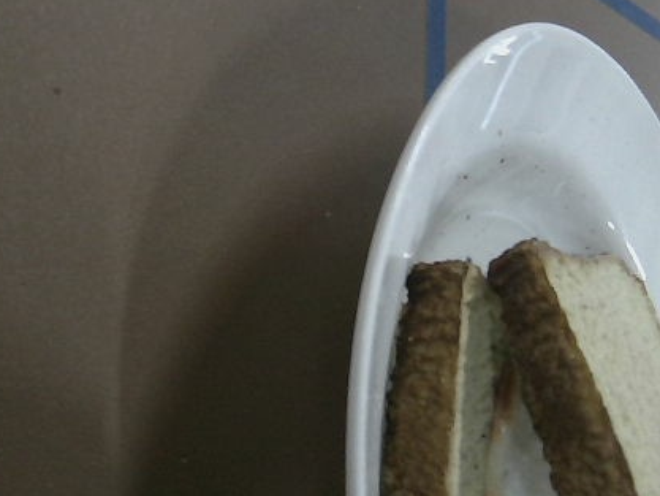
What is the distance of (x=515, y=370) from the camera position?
0.558 ft

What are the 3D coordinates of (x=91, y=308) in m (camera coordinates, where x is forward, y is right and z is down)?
(0.146, -0.048, 0.012)

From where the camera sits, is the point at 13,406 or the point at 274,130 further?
the point at 274,130

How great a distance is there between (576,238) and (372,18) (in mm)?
102

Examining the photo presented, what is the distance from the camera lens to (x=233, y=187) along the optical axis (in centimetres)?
17.2

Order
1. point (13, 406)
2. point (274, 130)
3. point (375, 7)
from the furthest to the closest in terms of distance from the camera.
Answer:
point (375, 7)
point (274, 130)
point (13, 406)

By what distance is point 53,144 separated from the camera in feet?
0.463

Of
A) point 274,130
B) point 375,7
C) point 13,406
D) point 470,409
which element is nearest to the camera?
point 13,406

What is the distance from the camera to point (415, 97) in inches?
8.77

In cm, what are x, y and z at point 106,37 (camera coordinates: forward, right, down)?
(15.0, -4.7, -4.4)

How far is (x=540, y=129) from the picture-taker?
8.56 inches

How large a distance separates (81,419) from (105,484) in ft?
0.047

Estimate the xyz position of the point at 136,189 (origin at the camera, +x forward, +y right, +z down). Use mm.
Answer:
(154, -41, -12)

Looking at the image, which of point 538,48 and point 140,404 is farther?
point 538,48

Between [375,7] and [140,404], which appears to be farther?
[375,7]

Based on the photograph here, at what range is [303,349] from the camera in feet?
0.611

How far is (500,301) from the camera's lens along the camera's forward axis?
173 mm

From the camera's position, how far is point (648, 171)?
0.259 meters

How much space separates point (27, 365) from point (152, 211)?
4.0 centimetres

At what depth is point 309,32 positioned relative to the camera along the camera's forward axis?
0.630 feet

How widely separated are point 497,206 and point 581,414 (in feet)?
0.255

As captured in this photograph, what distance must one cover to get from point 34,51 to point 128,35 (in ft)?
0.072

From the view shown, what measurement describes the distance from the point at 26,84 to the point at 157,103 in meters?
0.029
